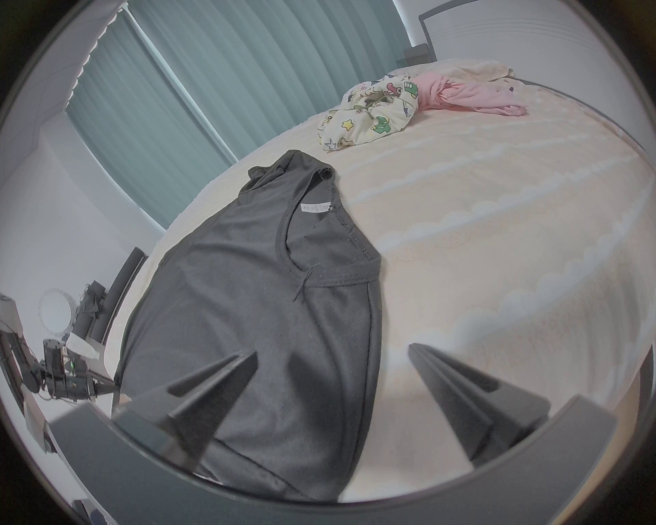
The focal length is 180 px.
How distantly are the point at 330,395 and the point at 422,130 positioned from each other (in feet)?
1.169

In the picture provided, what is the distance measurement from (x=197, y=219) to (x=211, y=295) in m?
0.525

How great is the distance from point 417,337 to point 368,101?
1.383ft

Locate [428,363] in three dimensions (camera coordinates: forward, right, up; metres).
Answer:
(0.066, 0.045, -0.045)

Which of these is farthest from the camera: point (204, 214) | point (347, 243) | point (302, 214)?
point (204, 214)

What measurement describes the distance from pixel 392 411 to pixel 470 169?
215mm

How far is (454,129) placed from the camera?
0.196 meters

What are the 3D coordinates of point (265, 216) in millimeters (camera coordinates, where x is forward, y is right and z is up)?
(243, -88, 66)

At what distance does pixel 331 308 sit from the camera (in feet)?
0.384

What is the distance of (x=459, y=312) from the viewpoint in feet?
0.267

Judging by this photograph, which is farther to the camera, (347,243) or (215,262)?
(215,262)

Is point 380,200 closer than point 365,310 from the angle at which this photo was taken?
No

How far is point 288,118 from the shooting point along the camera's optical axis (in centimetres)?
121.8

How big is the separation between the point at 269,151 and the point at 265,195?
1.849 ft

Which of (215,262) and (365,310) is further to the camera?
(215,262)

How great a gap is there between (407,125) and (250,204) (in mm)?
327

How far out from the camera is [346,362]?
0.091 metres

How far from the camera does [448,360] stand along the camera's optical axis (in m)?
0.064

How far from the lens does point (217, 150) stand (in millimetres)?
1354

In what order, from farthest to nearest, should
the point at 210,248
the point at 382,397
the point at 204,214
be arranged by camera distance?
the point at 204,214 → the point at 210,248 → the point at 382,397

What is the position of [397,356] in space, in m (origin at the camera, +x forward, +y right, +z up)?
(0.084, 0.037, -0.050)

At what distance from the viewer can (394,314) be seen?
9.9cm

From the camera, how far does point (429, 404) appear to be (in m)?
0.064
